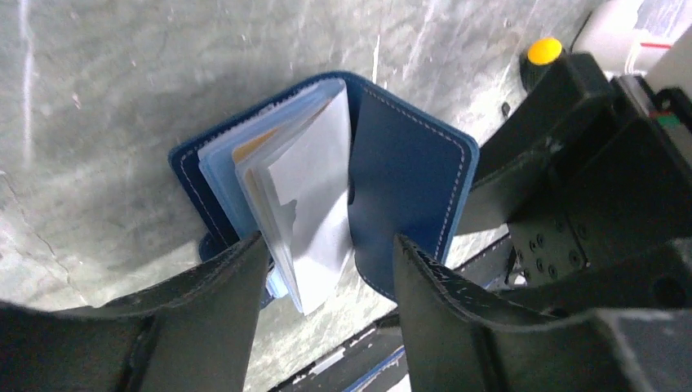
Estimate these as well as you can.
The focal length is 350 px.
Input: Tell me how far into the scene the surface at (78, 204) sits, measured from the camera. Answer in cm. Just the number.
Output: 12
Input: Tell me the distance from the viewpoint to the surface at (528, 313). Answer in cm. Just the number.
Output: 7
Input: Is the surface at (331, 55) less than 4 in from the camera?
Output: nope
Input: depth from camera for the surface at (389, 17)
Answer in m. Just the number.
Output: 0.17
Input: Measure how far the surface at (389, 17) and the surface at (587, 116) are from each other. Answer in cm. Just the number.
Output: 10
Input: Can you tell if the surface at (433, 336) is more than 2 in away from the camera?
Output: yep
